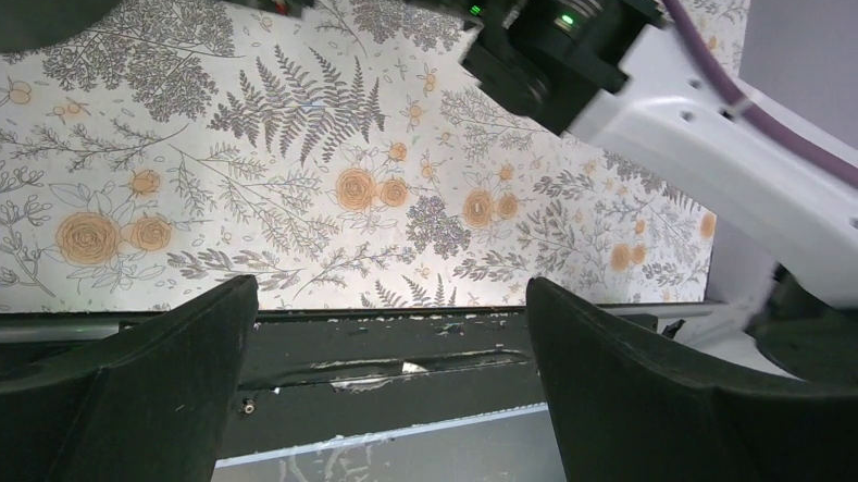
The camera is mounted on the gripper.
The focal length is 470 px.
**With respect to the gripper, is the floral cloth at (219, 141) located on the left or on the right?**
left

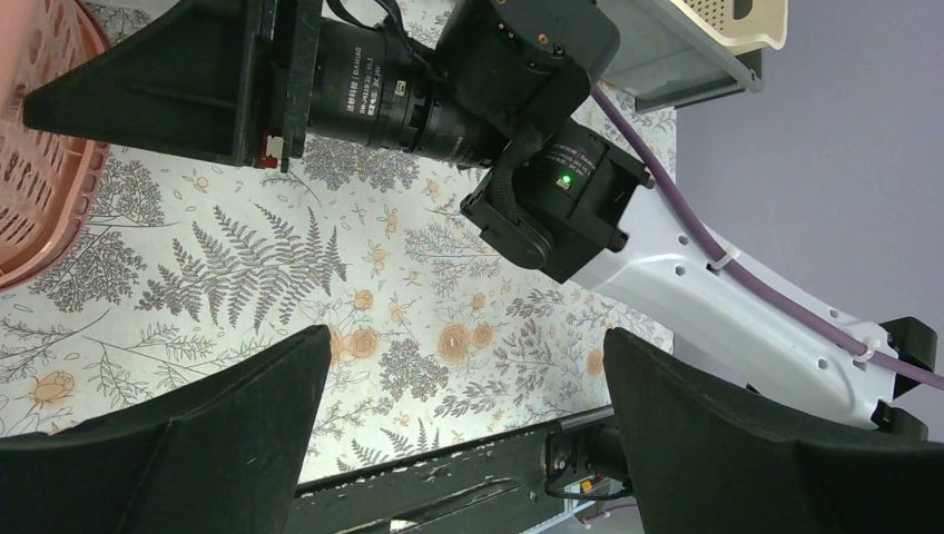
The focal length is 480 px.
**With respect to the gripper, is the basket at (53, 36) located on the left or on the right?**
left

